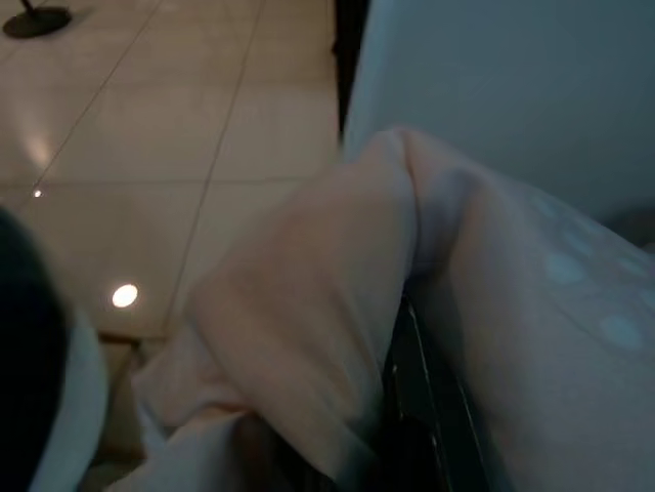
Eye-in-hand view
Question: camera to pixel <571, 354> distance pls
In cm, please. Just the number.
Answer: 7

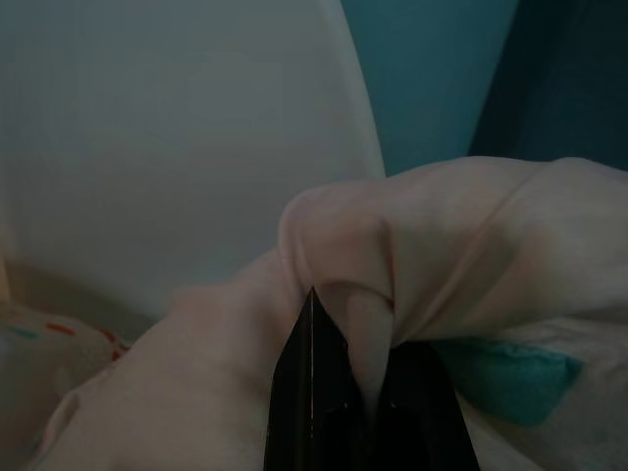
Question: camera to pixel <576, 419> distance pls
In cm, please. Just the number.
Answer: 8

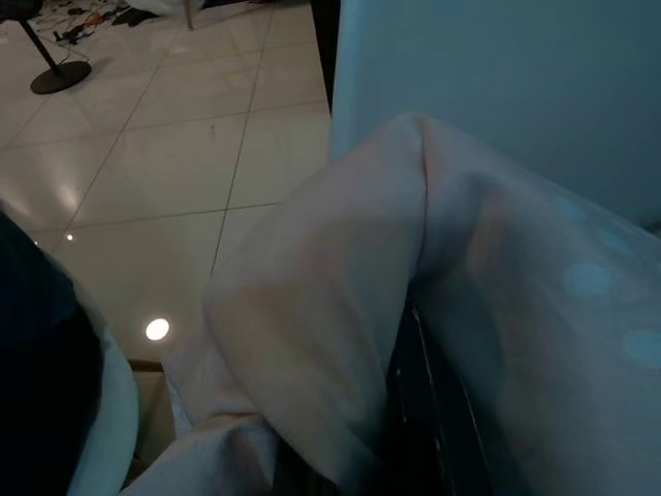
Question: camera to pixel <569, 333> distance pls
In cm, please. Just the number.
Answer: 7

